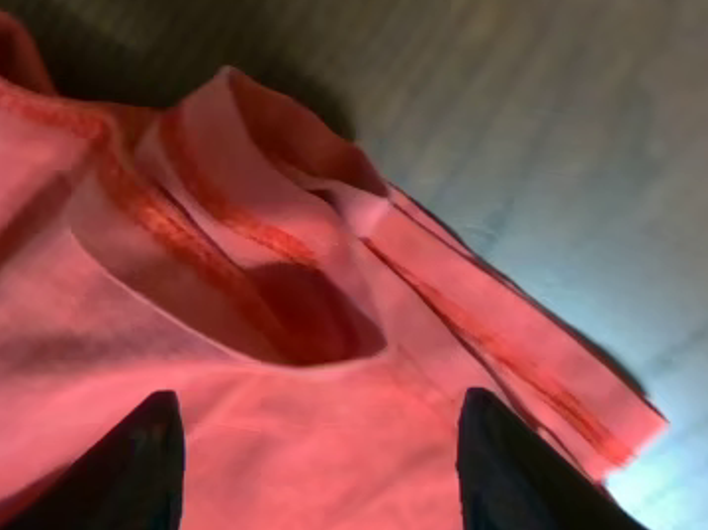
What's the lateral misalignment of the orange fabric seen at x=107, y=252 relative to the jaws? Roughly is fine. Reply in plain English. To be in line with the orange fabric seen at x=107, y=252, the fingertips should slide 5 cm to the left.
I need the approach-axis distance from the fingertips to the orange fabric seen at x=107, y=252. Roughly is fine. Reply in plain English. Along the gripper's pointing direction, the orange fabric seen at x=107, y=252 lies ahead of the fingertips by 7 cm.
